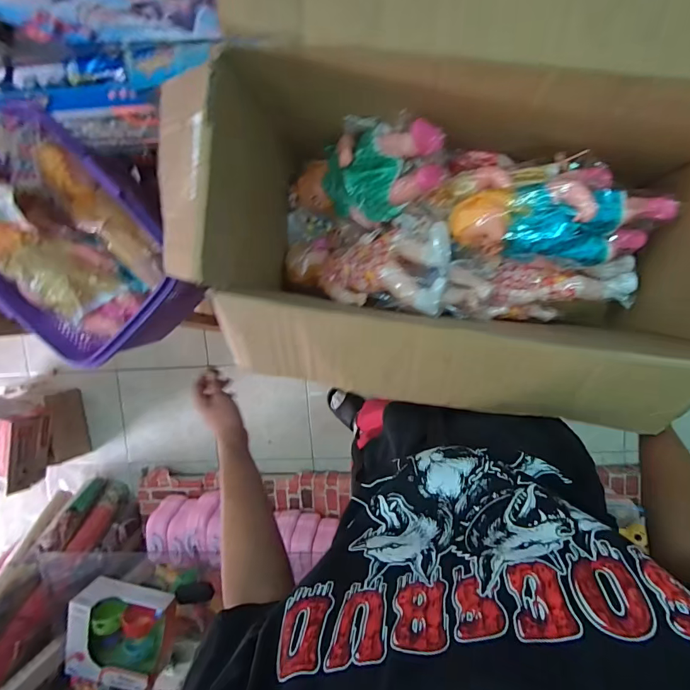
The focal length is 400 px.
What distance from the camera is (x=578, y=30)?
39.4cm

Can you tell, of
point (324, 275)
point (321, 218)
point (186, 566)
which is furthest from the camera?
point (186, 566)

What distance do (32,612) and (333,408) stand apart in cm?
106.7

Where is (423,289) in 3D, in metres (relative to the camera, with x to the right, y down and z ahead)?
(0.124, -0.083, 0.597)

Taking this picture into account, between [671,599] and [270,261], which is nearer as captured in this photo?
[671,599]

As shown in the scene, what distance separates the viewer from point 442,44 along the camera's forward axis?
0.435 m

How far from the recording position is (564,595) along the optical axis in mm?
237

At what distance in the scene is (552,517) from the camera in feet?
0.990

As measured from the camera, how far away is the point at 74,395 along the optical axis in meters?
1.632

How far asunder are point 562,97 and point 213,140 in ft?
1.381

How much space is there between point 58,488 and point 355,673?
6.447 feet

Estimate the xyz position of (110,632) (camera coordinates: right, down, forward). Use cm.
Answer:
(-61.7, 77.3, 110.9)

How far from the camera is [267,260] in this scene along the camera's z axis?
27.39 inches

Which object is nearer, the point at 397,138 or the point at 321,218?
the point at 397,138

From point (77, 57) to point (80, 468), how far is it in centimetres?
151.5

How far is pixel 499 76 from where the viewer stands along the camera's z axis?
1.471 feet

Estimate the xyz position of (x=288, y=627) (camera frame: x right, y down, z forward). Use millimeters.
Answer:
(-40, 210, 293)

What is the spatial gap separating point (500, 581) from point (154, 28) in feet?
2.686

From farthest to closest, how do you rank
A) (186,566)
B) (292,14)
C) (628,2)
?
(186,566), (292,14), (628,2)

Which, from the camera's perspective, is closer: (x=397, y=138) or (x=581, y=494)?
(x=581, y=494)

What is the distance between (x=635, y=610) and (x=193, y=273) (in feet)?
1.736

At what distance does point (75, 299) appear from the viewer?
76.4 centimetres

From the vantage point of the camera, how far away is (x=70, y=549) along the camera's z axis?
1433mm
